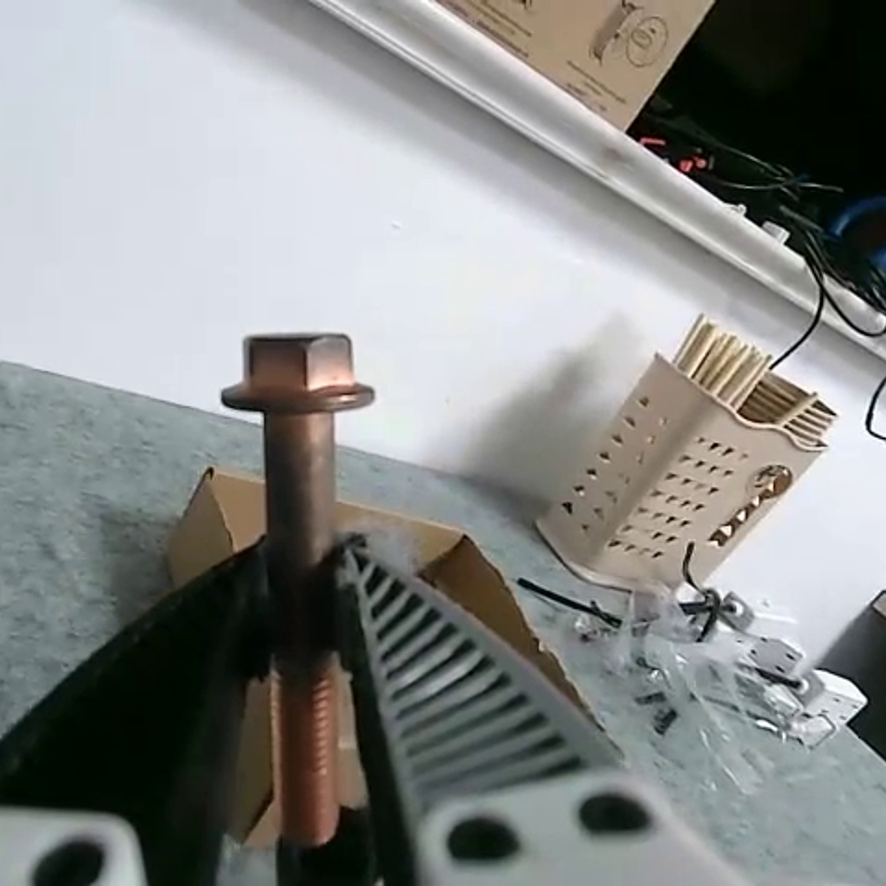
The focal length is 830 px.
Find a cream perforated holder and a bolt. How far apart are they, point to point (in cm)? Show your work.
Cream perforated holder: at (687, 473), depth ≈ 57.1 cm
Bolt: at (299, 462), depth ≈ 10.9 cm
Offset in the image plane ≈ 25.2 cm
Depth offset = 57.1 - 10.9 = 46.2 cm
Distance = √(offset in the image plane² + depth offset²) = √(25.2² + 46.2²) = 52.6 cm
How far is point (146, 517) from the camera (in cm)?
39.6
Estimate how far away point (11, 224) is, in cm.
42.4
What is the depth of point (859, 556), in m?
0.99
